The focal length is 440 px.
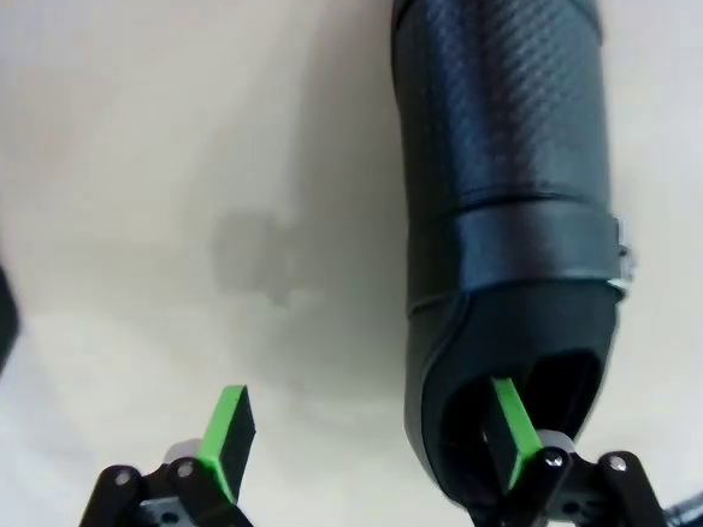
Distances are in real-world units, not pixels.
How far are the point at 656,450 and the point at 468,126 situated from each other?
1.241 ft

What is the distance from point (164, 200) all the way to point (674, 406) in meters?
0.392

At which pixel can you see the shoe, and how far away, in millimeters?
(508, 185), 109 millimeters

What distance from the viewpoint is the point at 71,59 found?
0.149 metres

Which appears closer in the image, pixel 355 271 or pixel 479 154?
pixel 479 154

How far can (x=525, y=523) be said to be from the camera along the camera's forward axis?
7.2 cm

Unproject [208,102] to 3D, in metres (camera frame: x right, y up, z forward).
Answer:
(-0.059, 0.066, 0.166)

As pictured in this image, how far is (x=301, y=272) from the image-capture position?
20.3cm

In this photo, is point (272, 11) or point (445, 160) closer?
point (445, 160)

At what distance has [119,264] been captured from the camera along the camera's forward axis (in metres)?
0.195

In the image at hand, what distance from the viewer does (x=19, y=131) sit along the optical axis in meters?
0.160

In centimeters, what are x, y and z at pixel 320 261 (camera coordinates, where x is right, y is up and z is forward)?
(-1.4, 0.1, 20.1)

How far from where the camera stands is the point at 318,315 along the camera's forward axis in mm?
214

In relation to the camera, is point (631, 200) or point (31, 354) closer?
point (631, 200)

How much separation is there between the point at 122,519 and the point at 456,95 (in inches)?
5.51

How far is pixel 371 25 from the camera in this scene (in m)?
0.155

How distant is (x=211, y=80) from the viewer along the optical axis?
0.161 metres

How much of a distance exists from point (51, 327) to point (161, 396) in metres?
0.079
